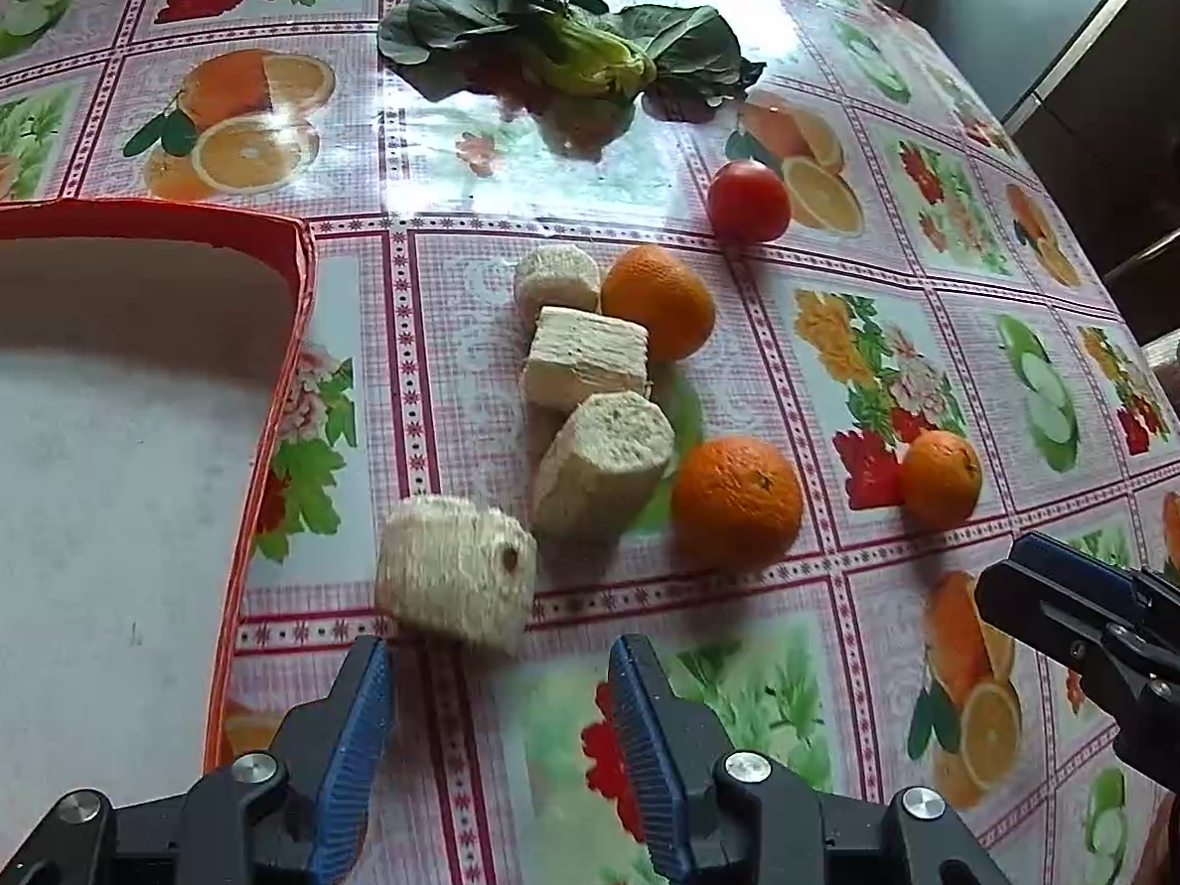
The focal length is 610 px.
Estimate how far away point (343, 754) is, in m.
0.082
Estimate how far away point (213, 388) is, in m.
0.149
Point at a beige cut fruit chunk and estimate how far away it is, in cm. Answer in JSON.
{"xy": [604, 466], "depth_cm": 12.8}
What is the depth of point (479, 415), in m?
0.164
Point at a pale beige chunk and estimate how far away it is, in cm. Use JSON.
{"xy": [455, 569], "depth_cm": 11.7}
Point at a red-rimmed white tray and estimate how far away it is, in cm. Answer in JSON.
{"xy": [2, 475], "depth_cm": 12.8}
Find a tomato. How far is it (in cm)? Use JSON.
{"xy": [747, 202], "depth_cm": 19.1}
